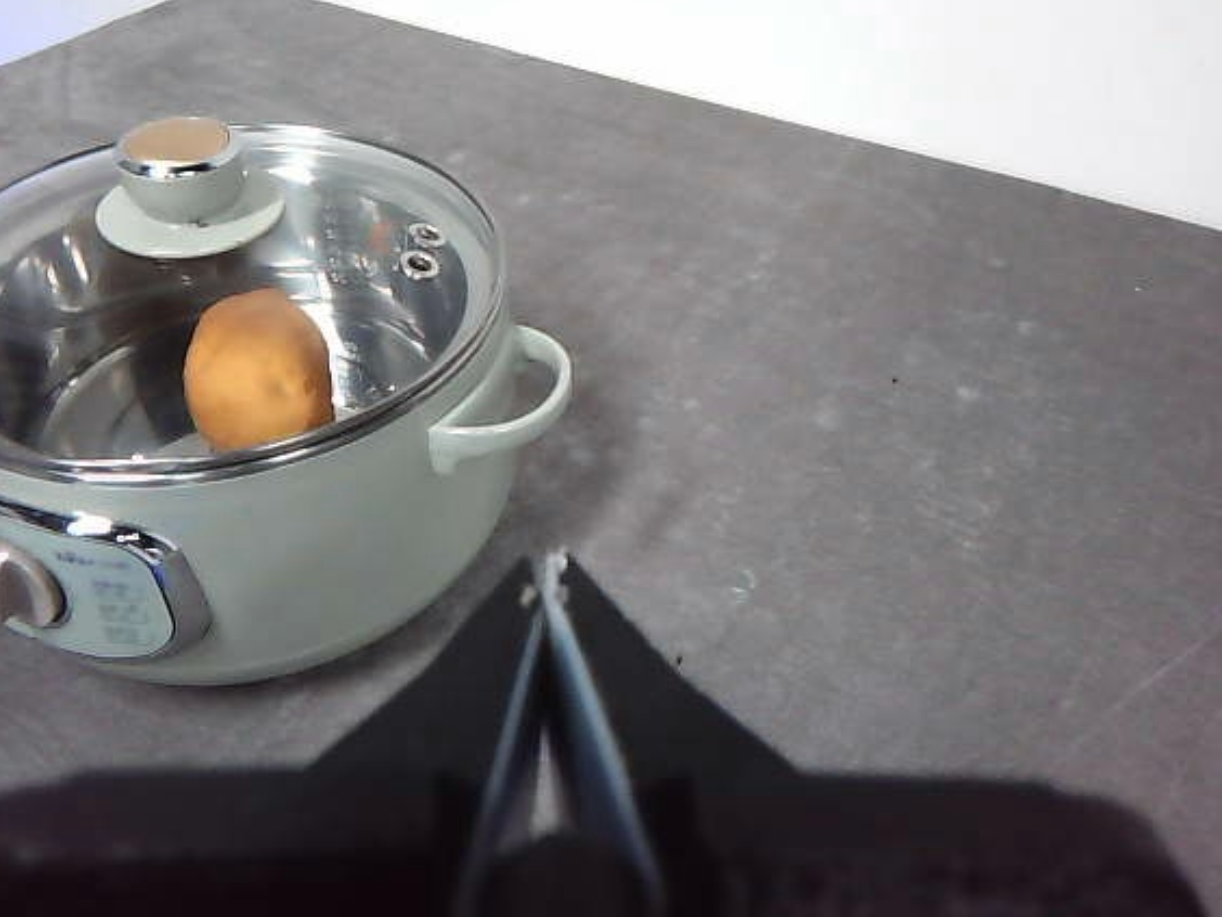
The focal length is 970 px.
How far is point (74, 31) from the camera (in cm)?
122.8
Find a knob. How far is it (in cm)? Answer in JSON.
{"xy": [178, 165], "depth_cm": 35.7}
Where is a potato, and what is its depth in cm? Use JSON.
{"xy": [258, 371], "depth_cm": 40.7}
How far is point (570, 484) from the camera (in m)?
0.502
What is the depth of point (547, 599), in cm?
11.4
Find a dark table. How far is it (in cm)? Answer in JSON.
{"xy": [876, 399], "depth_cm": 55.4}
